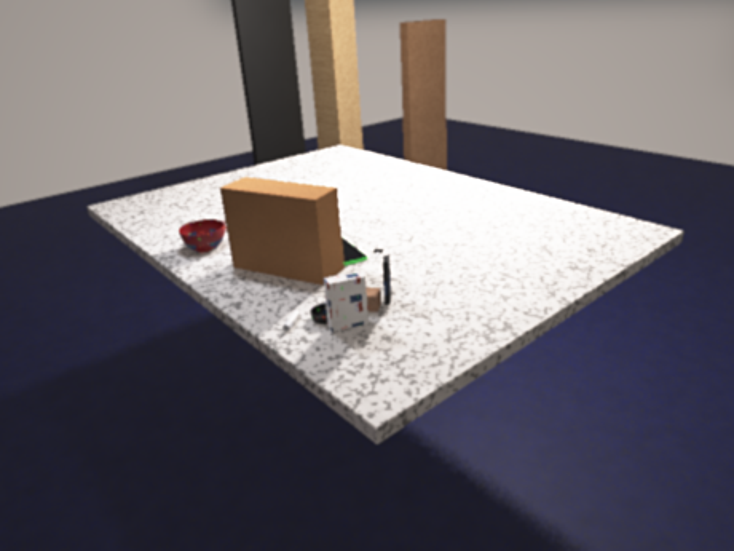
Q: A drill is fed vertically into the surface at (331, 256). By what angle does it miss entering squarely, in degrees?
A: 90°
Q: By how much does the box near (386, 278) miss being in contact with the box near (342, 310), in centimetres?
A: 5.7 centimetres
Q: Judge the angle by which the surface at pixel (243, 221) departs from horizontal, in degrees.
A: 90°
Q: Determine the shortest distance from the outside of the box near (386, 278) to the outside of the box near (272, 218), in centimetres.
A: 14.1 centimetres
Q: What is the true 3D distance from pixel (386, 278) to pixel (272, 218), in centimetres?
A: 28.5 centimetres
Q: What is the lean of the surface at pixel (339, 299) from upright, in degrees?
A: 0°
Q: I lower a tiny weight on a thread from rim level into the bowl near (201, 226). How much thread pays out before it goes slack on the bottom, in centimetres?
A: 5.3 centimetres
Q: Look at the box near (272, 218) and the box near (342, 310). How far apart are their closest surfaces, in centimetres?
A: 15.6 centimetres
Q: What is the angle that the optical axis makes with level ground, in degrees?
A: 27°
